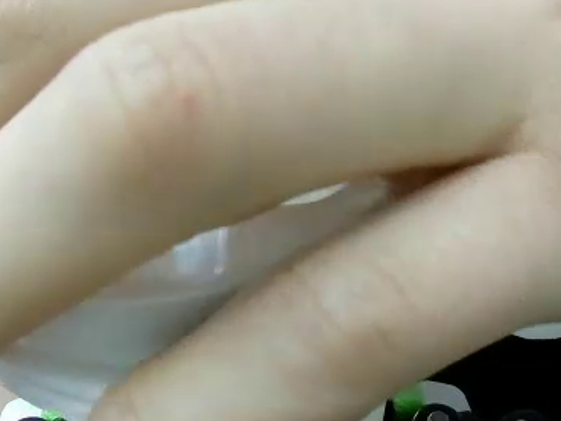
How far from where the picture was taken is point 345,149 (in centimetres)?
6.0

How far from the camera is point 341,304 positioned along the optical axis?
62 millimetres

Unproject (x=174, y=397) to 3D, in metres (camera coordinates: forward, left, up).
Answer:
(0.065, 0.013, -0.023)

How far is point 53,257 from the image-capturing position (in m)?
0.056

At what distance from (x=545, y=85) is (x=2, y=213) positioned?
6.6 centimetres

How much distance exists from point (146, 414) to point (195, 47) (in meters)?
0.044

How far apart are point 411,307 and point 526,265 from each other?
0.049 feet

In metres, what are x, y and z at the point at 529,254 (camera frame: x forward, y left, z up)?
(0.061, -0.030, -0.005)

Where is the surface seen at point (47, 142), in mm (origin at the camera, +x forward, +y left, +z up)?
(54, 24, 7)

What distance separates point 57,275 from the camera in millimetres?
57

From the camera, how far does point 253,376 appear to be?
2.47 inches

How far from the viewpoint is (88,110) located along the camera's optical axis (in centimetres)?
5.3

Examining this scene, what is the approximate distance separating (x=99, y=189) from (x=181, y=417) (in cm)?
3.0

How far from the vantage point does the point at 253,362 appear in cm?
6.3

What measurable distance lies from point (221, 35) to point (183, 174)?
0.016 meters

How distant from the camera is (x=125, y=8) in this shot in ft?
0.220

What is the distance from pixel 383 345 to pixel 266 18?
3.9cm

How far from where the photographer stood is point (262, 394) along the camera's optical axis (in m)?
0.062
